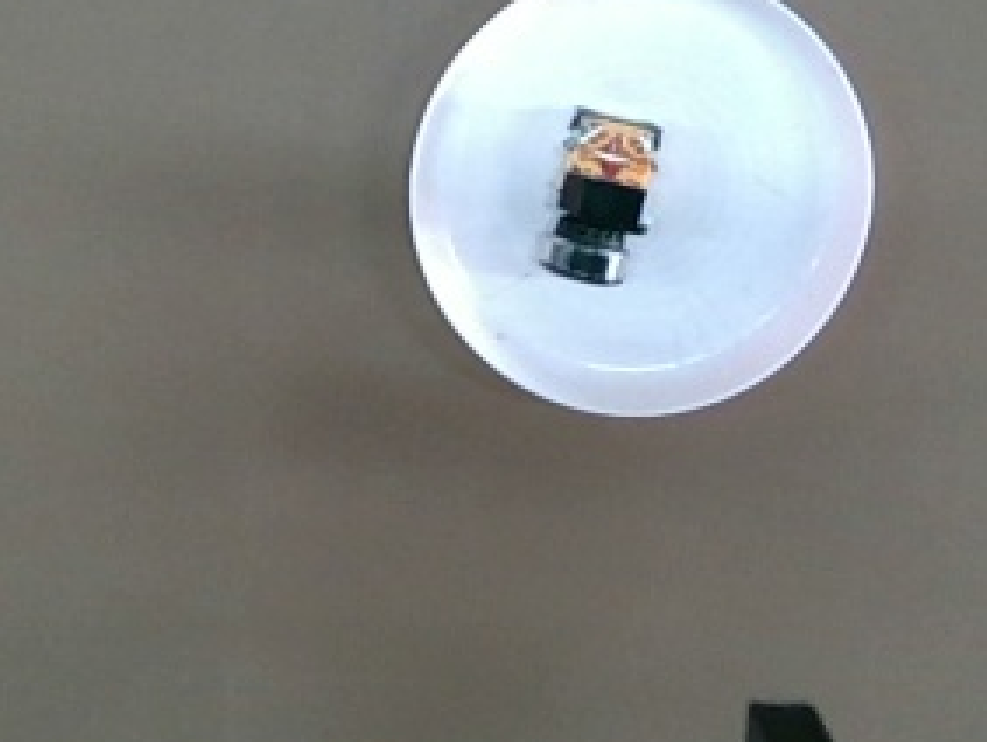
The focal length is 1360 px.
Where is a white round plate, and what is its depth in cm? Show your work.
Location: (764, 190)
Opposite edges: (477, 351), (804, 25)
Size in the image = √((804 − 477)² + (351 − 25)²) = 462 px
Physical size ≈ 18.6 cm
Distance from the camera = focal length × physical size ÷ size in the image = 1360 × 18.6 ÷ 462 = 54.8 cm
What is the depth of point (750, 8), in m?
0.535
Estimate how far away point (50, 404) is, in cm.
58.8
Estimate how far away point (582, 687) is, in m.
0.611
